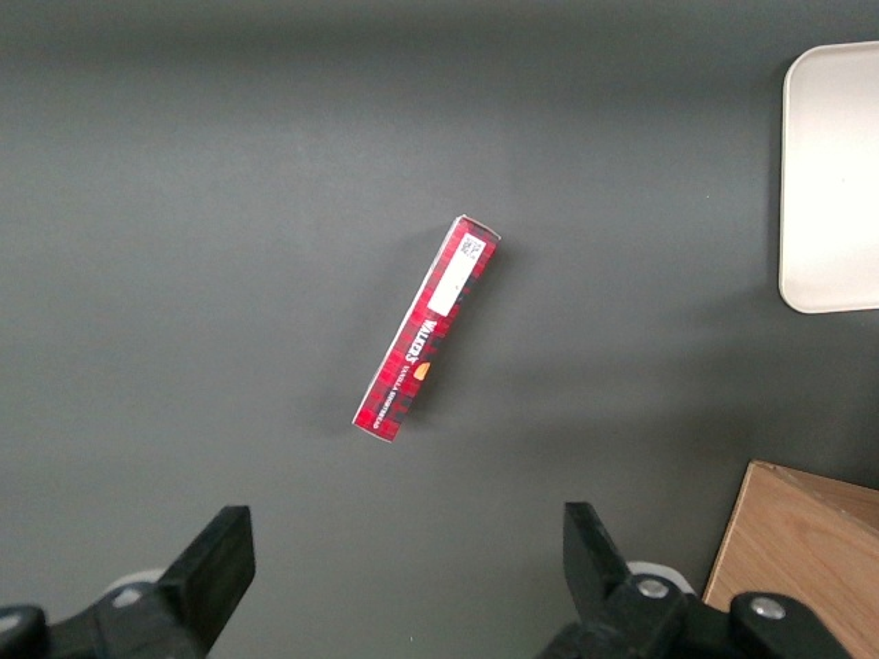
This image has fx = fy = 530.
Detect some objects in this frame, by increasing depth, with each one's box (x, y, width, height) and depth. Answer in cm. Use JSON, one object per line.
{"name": "red plaid box", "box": [353, 216, 147, 226], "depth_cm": 46.1}
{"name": "wooden block", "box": [705, 461, 174, 198], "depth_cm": 48.8}
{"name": "white tray", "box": [779, 41, 100, 272], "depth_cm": 55.6}

